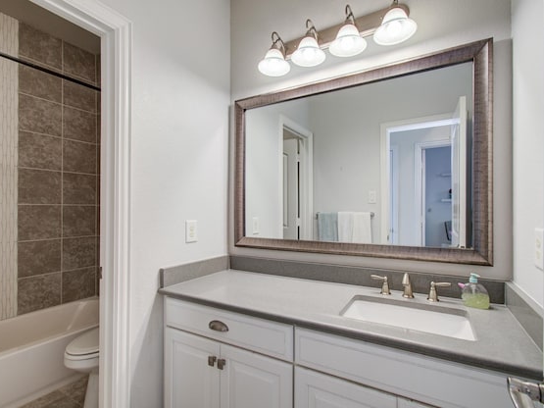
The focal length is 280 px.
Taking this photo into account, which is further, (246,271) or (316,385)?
(246,271)

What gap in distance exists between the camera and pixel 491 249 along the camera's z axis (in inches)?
43.6

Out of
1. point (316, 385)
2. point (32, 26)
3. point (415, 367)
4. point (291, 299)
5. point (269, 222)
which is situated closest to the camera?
point (415, 367)

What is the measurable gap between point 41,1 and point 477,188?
183 centimetres

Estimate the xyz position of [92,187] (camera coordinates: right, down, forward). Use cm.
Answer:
(-156, -14, 251)

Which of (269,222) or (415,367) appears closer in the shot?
(415,367)

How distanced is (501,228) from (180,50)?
176 centimetres

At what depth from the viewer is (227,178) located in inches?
73.9

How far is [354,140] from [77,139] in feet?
7.38

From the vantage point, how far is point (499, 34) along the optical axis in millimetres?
1100

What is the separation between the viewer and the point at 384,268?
1.36 meters

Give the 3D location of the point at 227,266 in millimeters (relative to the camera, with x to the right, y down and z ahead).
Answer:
(-283, 406, 1835)

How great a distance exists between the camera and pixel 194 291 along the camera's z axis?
1357 millimetres

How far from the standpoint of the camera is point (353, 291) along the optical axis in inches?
51.8

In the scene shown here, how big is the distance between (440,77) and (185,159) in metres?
1.33

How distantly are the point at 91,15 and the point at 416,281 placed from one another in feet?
5.86

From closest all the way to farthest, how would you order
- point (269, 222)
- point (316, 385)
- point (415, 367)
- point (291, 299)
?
point (415, 367), point (316, 385), point (291, 299), point (269, 222)

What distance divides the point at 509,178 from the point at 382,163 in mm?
521

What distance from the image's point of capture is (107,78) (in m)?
1.27

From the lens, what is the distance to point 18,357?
1643mm

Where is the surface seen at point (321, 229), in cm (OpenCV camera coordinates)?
(28, 14, 157)

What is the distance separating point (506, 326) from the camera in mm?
909
